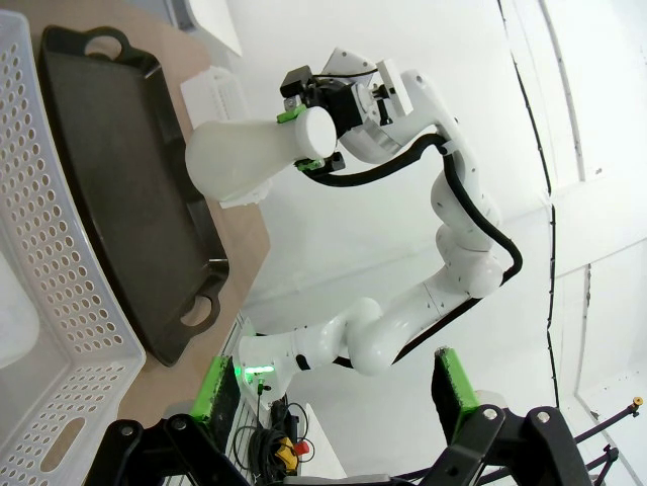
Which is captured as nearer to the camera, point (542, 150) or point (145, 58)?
point (145, 58)

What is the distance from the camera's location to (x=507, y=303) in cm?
141.2

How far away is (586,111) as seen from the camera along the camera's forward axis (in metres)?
1.115

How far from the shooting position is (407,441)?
5.215ft

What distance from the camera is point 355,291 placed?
130.1 cm

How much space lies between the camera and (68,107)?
322mm

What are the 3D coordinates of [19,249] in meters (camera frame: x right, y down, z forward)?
(-0.247, -0.001, 0.236)

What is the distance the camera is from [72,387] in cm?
23.9

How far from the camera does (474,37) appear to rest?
107.4cm

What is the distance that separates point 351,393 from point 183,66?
53.56 inches

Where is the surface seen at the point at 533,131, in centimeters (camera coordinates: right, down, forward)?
(82.4, -45.3, 117.1)

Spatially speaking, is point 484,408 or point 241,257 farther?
point 241,257

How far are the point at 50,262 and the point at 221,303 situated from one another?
1.349 feet

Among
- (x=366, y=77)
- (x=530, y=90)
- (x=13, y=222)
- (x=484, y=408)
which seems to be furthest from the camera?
(x=530, y=90)

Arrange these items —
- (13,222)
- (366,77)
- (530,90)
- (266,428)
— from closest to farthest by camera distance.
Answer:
1. (13,222)
2. (366,77)
3. (266,428)
4. (530,90)

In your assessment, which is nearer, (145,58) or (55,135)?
(55,135)

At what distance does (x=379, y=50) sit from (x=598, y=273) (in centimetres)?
137.5

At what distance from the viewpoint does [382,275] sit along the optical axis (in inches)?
50.22

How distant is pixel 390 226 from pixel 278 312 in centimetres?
51.7

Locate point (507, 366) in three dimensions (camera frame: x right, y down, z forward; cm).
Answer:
(91.9, 54.9, 153.1)

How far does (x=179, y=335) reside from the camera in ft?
1.560

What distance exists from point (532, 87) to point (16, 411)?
1.573 m

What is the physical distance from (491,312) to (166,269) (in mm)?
1359
